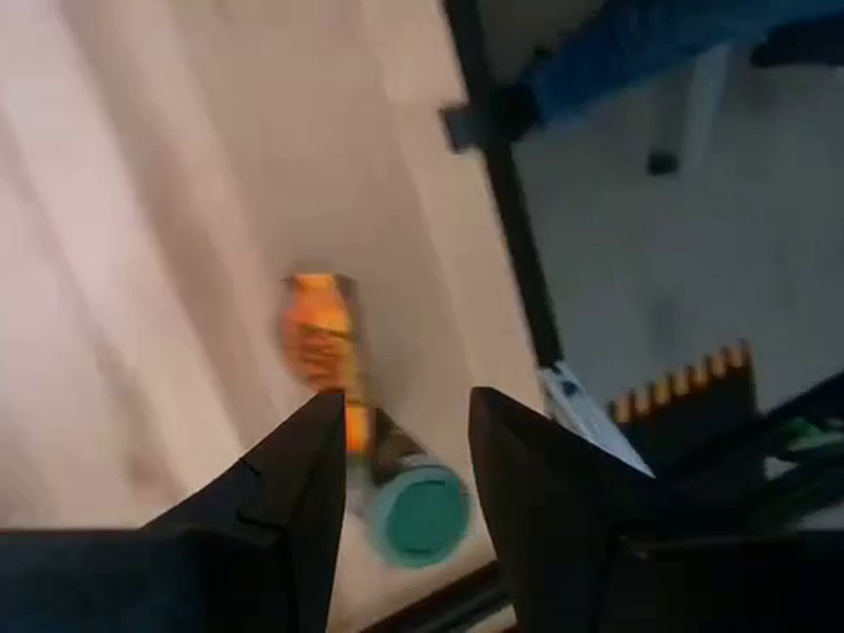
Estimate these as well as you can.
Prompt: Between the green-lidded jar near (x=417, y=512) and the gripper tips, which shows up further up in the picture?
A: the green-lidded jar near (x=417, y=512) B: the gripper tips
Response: B

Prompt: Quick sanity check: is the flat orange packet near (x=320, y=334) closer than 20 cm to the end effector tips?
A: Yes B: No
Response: A

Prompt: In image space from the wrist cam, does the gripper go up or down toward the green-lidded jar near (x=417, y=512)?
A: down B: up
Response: A

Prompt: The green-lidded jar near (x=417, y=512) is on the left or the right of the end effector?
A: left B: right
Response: B

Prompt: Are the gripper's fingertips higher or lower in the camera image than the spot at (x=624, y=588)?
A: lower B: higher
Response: B

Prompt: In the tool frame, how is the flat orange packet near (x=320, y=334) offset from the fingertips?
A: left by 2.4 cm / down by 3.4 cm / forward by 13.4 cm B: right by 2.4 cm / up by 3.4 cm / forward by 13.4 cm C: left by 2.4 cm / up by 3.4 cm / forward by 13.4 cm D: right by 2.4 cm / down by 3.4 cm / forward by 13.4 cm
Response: A

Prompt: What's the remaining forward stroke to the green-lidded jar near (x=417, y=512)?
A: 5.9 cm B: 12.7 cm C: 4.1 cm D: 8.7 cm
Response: D

